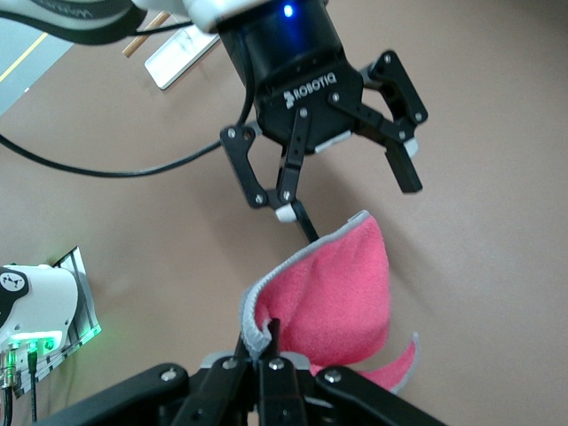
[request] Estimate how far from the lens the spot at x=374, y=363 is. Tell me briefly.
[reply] Roughly 44.1 centimetres from the viewpoint.
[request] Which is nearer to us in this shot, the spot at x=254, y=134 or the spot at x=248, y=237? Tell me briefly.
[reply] The spot at x=254, y=134, I think.
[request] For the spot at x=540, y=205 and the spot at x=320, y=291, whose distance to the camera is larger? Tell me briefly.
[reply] That's the spot at x=540, y=205.
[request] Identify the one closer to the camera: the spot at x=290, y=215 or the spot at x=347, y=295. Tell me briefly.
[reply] The spot at x=347, y=295 is the nearer one.
